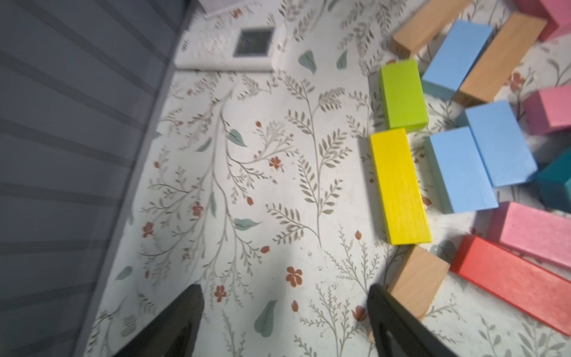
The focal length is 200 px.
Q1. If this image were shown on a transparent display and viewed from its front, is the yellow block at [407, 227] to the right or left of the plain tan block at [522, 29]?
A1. left

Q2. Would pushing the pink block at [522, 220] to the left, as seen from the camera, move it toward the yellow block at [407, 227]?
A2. yes

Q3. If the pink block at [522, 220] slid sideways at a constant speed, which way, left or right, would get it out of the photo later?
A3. left

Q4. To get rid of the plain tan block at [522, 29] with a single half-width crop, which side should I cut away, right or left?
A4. right

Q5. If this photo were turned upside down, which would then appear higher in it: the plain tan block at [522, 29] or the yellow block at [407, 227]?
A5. the yellow block

